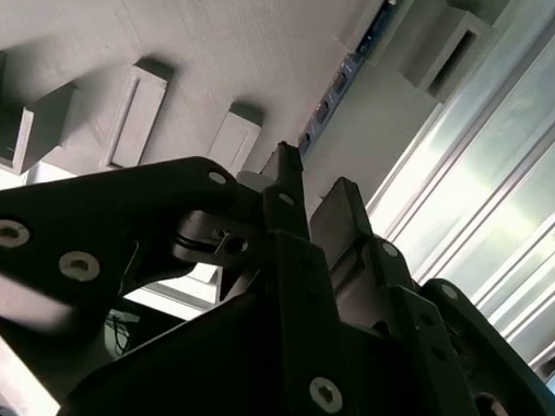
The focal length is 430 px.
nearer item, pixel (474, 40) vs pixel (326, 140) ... pixel (474, 40)
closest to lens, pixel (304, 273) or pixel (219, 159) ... pixel (304, 273)
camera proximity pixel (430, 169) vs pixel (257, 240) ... pixel (257, 240)
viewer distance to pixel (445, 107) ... 216 millimeters
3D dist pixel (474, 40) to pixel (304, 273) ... 140 millimeters
